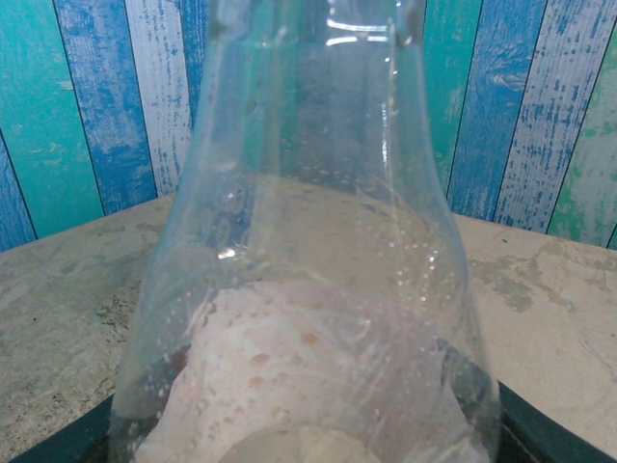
Looking at pixel (522, 320) and pixel (16, 102), what sits nearer the lens is pixel (522, 320).
The photo places pixel (467, 324) at a depth of 347 mm.
From the viewpoint of this photo, pixel (138, 157) is 592 mm away.
Pixel (122, 22) appears at a camera distance of 523 mm.
The distance between the lens and pixel (145, 135) is 593 mm.
The range from the camera to pixel (497, 113) is 573 mm.
